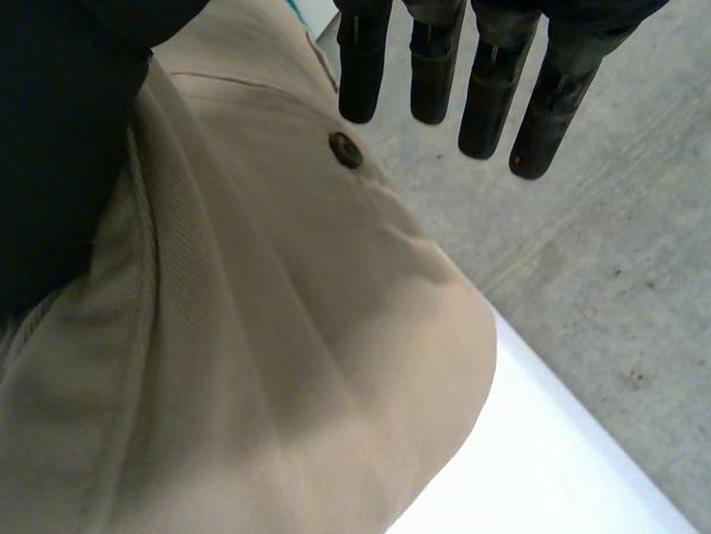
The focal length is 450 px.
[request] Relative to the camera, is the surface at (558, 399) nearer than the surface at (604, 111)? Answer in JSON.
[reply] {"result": true}
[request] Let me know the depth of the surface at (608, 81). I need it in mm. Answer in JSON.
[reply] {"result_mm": 618}
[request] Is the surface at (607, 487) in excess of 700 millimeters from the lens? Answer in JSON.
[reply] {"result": false}
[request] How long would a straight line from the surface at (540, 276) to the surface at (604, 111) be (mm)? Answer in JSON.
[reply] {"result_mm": 242}
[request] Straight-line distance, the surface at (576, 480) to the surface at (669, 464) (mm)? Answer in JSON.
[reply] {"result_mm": 332}
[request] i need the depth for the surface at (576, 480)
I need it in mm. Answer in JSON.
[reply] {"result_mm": 320}
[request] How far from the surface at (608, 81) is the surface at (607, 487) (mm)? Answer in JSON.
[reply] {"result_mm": 523}
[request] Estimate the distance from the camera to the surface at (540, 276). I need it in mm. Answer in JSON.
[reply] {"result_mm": 639}
